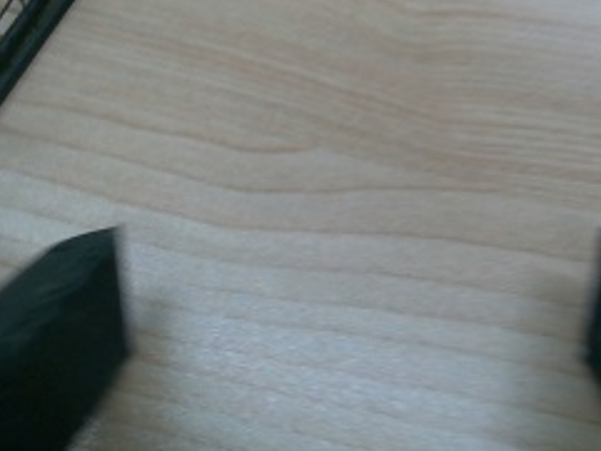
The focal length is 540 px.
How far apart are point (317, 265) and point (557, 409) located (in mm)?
50

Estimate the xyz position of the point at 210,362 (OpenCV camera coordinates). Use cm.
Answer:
(-1.6, 2.5, 9.8)

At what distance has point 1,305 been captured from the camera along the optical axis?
2.57 inches

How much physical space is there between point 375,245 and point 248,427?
0.04m

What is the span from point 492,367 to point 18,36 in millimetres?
130

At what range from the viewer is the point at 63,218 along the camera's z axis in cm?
11.2

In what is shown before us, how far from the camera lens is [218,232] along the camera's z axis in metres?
0.11

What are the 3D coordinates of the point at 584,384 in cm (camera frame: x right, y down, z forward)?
(5.0, 2.8, 9.5)

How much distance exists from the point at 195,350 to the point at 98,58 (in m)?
0.08

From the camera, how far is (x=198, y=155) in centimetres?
11.8

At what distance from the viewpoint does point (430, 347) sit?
9.9cm

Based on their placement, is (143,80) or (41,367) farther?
(143,80)

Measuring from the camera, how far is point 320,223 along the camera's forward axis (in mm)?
110

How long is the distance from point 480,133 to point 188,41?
0.240 feet

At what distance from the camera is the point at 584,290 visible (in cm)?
10.3

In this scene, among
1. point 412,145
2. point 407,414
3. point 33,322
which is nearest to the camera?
point 33,322

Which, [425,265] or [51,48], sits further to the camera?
[51,48]

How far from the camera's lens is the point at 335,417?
94 millimetres

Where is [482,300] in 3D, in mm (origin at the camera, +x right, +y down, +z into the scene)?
(35, 14, 102)

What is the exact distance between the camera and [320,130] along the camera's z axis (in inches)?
4.74

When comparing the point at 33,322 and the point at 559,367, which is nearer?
the point at 33,322

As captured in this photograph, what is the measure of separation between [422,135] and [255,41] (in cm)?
4.8

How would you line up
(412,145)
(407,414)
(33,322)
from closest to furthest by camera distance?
(33,322) → (407,414) → (412,145)
